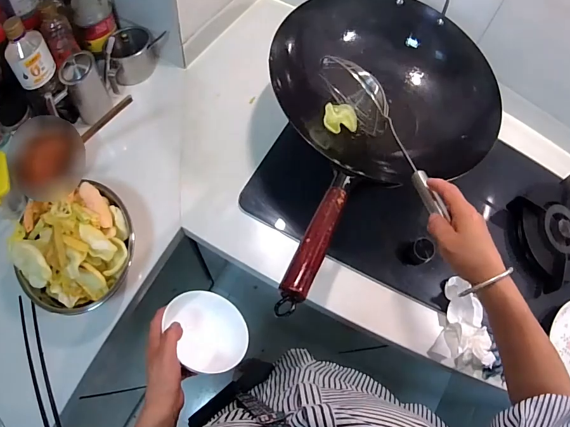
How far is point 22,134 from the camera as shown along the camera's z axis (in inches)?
24.41

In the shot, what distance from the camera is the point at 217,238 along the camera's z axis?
637 millimetres

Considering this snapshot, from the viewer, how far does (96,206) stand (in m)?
0.53

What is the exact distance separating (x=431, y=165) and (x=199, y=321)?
452 millimetres

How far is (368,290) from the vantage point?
62.5 cm

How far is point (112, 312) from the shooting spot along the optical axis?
57.7 cm

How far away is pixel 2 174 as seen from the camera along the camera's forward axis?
0.55 m

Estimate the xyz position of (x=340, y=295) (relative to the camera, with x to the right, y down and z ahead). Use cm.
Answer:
(8.9, 13.4, 62.1)

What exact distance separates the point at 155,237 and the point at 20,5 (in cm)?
55.7

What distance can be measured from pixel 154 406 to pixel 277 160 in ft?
1.49

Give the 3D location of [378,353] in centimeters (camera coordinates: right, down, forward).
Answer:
(32.5, 50.4, 130.0)

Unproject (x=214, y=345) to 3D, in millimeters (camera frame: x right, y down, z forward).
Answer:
(-99, 186, 520)

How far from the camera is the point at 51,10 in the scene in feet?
1.75

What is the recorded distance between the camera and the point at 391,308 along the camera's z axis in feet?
2.02

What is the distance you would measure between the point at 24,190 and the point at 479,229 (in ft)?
2.39

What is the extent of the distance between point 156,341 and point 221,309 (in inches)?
4.21

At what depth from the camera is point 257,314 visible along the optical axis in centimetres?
135.9

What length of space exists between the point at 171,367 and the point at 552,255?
699 mm
